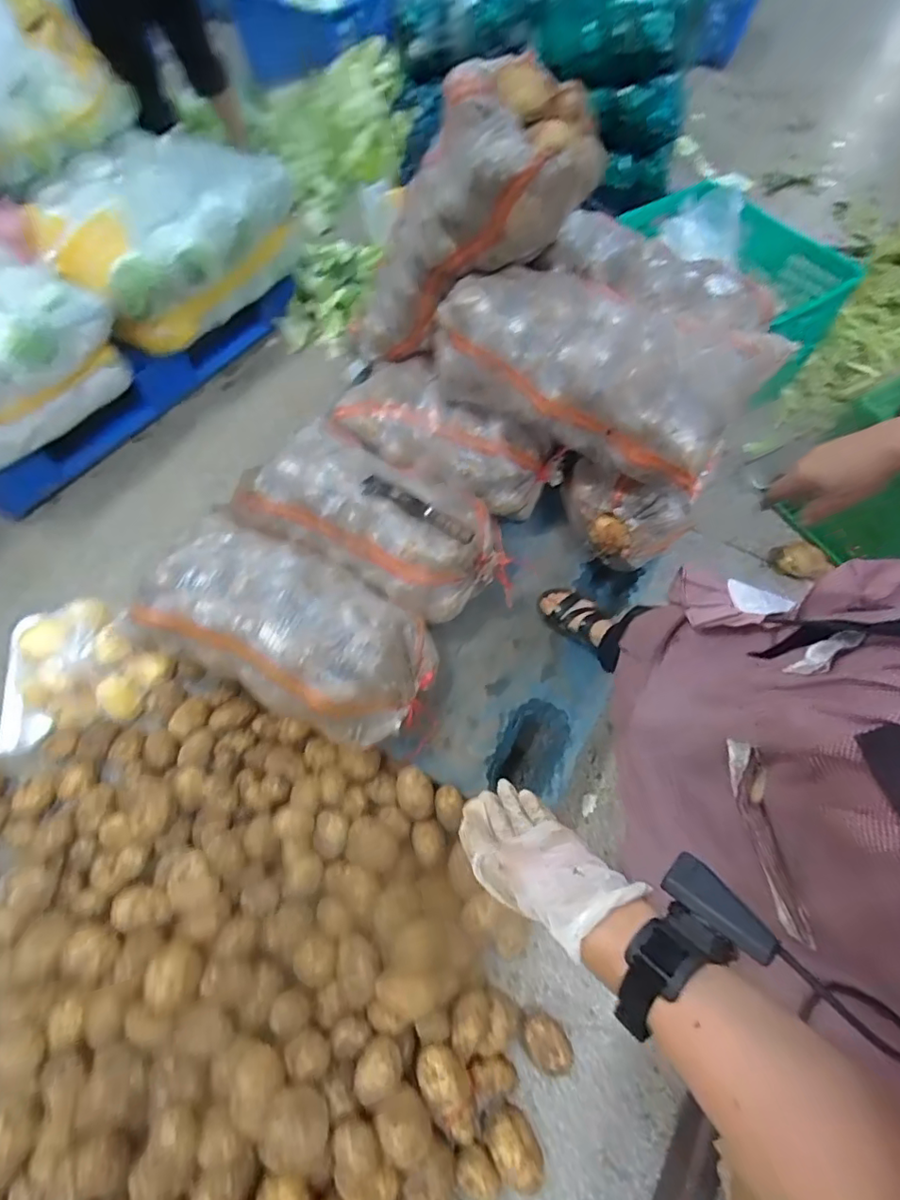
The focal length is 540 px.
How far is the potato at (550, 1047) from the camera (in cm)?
95.2
